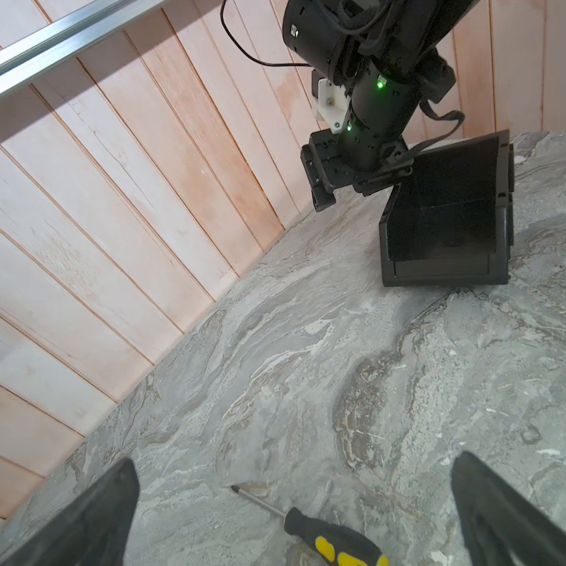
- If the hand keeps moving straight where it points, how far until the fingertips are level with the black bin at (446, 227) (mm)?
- Approx. 337 mm.
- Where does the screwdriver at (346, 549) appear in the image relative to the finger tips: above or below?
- Below.
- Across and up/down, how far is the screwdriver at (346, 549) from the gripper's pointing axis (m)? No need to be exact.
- Right by 0.03 m, down by 0.16 m.
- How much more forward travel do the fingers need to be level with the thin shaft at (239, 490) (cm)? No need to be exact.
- Approx. 13 cm.
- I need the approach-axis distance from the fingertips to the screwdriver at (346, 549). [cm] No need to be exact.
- Approx. 6 cm.
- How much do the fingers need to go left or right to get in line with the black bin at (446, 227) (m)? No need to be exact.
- Right by 0.19 m.
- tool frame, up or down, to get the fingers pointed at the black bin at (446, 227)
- Down.
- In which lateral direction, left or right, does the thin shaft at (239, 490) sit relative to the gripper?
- Left.
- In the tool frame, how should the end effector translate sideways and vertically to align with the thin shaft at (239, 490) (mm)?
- Left by 54 mm, down by 207 mm.
